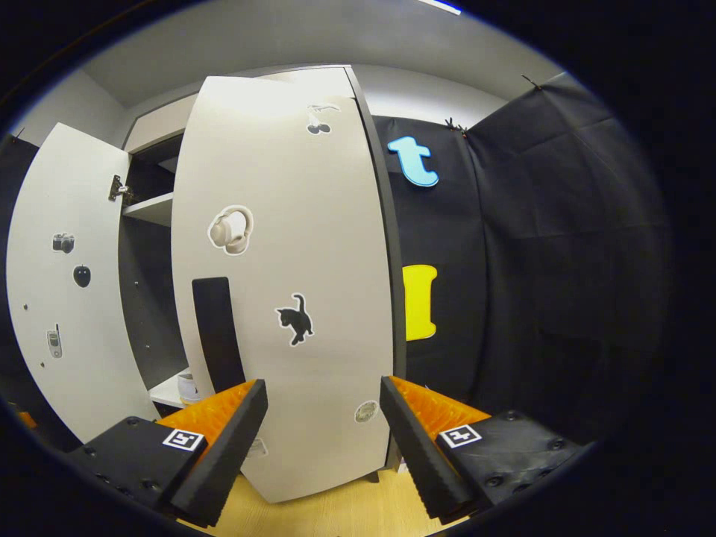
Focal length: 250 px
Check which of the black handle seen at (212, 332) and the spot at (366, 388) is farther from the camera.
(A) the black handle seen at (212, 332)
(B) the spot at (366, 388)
(B)
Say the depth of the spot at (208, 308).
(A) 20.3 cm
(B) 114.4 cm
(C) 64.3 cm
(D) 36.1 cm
(A)
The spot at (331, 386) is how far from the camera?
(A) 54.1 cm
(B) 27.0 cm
(B)
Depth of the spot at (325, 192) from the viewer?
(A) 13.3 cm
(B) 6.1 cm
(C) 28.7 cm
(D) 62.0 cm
(C)
